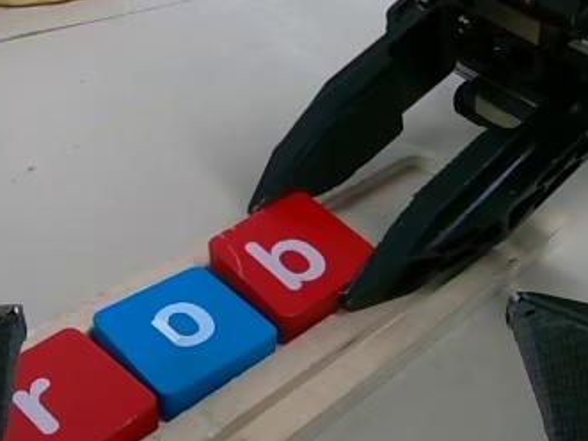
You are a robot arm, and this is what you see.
[request] From the camera, how far is pixel column 405, row 351? Report lengths in mm.
[reply] 164 millimeters
[request] Estimate depth: pixel column 381, row 251. Report lengths in mm.
[reply] 169 millimeters
[request] Which lies at the greater depth: pixel column 254, row 416 or pixel column 574, row 322?
[reply] pixel column 254, row 416
[request] What's the z-distance of pixel column 413, row 20 from the camera? Report lengths in mm.
[reply] 201 millimeters
[request] How far is pixel column 544, row 376 from where the picture was taken? Report lengths in mm.
[reply] 98 millimeters
[request] distance from camera to pixel column 569, row 230? Report lengths in mm.
[reply] 211 millimeters
[request] Between pixel column 574, row 322 and pixel column 405, row 351, what's the distance? Report lengths in mm.
[reply] 76 millimeters
